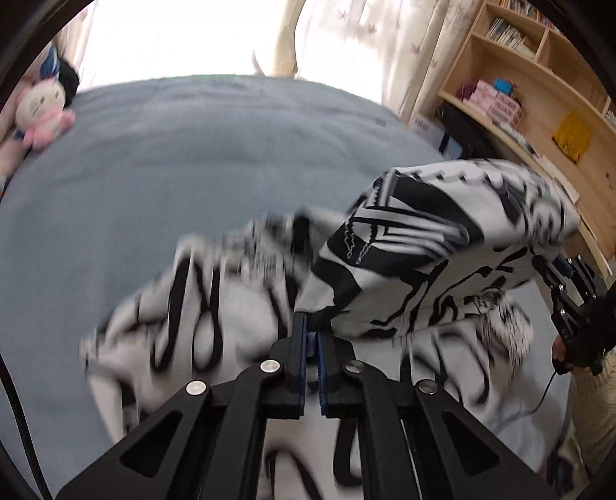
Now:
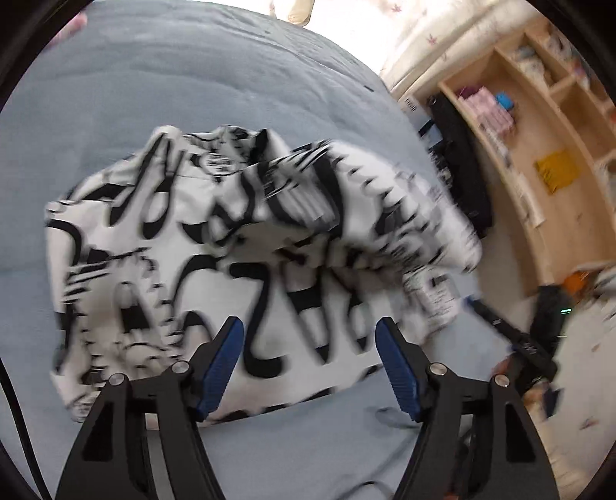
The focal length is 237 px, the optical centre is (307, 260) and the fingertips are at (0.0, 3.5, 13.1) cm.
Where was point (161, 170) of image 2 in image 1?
[198, 295]
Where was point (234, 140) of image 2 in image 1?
[269, 229]
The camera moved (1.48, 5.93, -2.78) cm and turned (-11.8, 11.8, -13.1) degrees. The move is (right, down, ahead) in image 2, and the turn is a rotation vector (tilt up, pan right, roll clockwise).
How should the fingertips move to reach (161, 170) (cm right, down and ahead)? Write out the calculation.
Match in image 1: (198, 295)
Lens distortion: too large to triangulate
Depth ≈ 20.3 cm
Right of the camera ≈ -15.6 cm
Down from the camera ≈ -9.6 cm
From the fingertips = (right, down, depth) − fingertips = (-15.6, -9.6, 20.3) − (0.0, 3.5, 13.1) = (-15.6, -13.1, 7.2) cm
If I closed now, would that point be between the fingertips? no
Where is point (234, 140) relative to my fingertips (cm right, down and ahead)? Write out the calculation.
Match in image 1: (269, 229)
Lens distortion: too large to triangulate
Depth ≈ 27.6 cm
Right of the camera ≈ -9.8 cm
Down from the camera ≈ -16.0 cm
From the fingertips = (right, down, depth) − fingertips = (-9.8, -16.0, 27.6) − (0.0, 3.5, 13.1) = (-9.8, -19.5, 14.5) cm
If I closed now, would that point be between the fingertips? no
